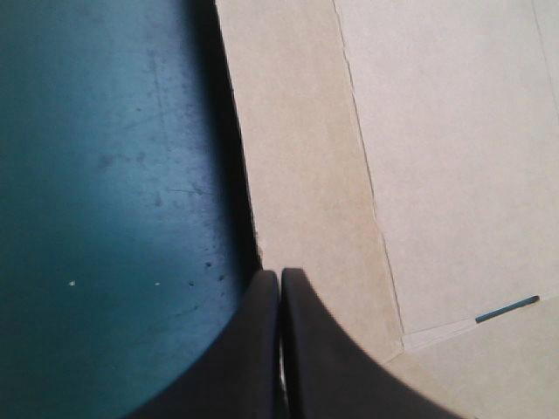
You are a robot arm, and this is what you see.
How far must the fingertips go to be at the box at (419,157)? A rough figure will do.

21 cm.

